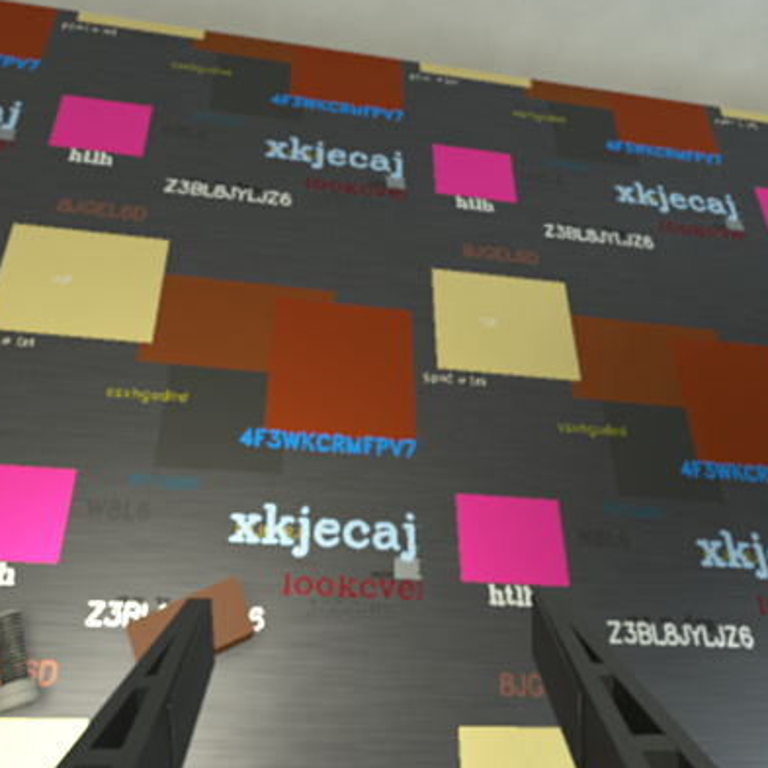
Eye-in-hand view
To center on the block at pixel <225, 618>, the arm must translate left.
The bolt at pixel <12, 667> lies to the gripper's left.
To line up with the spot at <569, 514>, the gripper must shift right.
